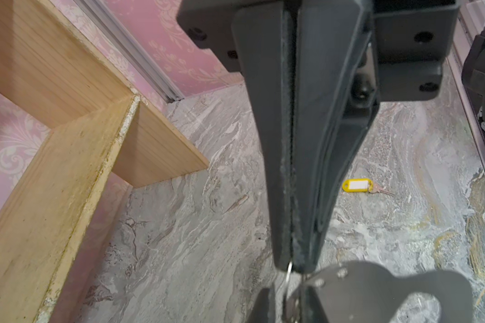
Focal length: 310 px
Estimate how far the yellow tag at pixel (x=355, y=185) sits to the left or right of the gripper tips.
right by 11.5 centimeters

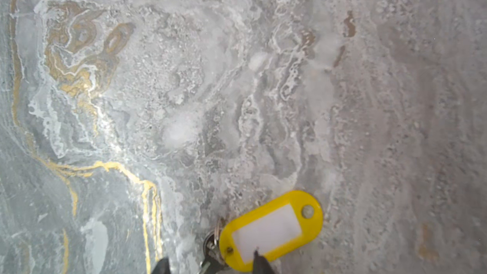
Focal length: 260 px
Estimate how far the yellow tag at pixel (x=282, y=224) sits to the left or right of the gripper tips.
right by 3.4 centimeters

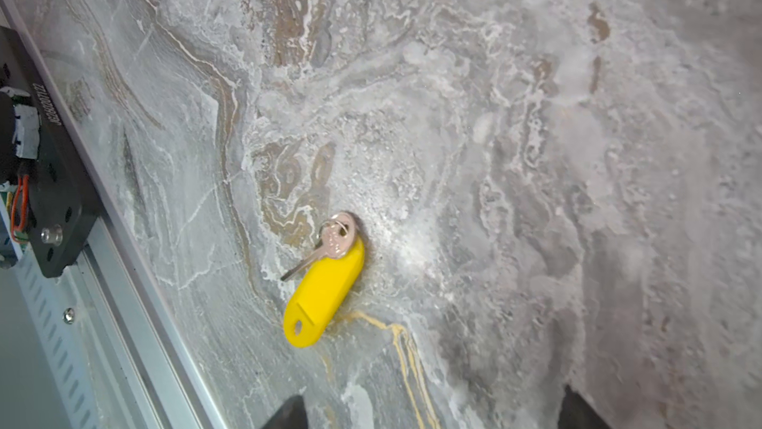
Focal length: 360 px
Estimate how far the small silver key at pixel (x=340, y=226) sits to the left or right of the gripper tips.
left by 3.6 centimeters

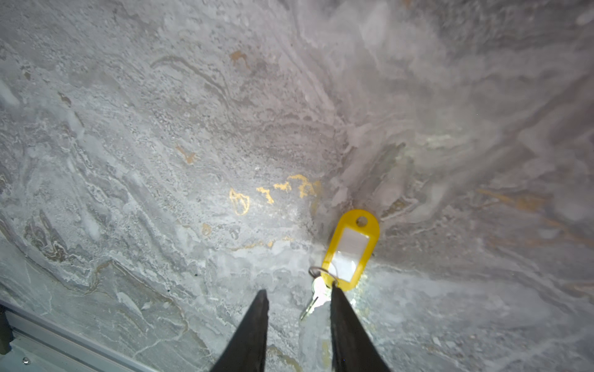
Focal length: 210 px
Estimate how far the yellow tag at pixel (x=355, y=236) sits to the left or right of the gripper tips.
right by 3.2 centimeters

